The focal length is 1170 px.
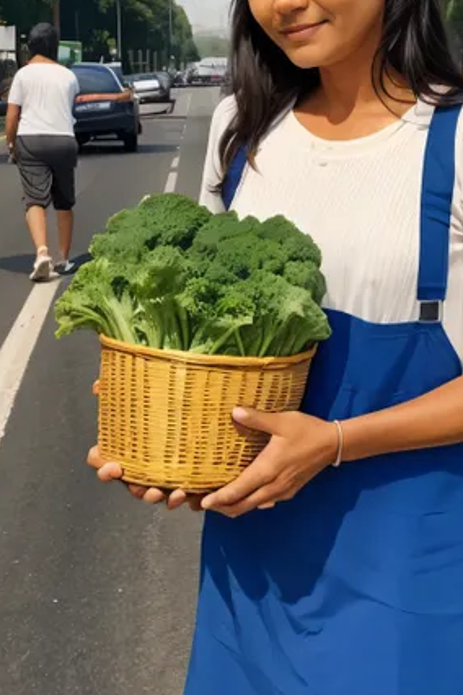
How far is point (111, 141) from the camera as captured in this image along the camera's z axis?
2719 cm

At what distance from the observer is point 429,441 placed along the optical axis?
1.52 metres

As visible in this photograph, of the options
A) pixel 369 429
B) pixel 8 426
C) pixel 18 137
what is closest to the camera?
pixel 369 429

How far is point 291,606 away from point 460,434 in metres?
0.36

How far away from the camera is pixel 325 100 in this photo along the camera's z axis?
1780 mm

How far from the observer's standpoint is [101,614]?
3.70m

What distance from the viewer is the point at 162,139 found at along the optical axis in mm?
29001

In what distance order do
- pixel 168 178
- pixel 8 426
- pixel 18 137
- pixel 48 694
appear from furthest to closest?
pixel 168 178, pixel 18 137, pixel 8 426, pixel 48 694

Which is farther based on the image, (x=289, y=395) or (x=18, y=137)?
(x=18, y=137)

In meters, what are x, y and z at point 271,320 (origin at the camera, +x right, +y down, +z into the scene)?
(0.05, -0.03, 1.53)

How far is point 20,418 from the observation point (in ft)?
19.3

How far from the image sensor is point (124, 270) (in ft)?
5.29

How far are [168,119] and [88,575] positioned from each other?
37254mm

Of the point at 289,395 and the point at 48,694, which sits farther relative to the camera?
the point at 48,694

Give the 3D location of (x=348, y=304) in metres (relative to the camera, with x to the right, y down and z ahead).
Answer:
(0.16, -0.06, 1.60)

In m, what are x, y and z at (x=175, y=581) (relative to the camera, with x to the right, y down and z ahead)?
(-0.19, 0.78, 3.93)

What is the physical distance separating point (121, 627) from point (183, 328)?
7.29ft

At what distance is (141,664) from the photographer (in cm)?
338

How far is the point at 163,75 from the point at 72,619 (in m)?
52.1

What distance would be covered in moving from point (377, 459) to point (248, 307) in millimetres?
282

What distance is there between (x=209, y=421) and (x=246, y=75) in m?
0.66

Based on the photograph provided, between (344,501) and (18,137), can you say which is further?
(18,137)

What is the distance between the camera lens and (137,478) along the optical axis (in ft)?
5.14
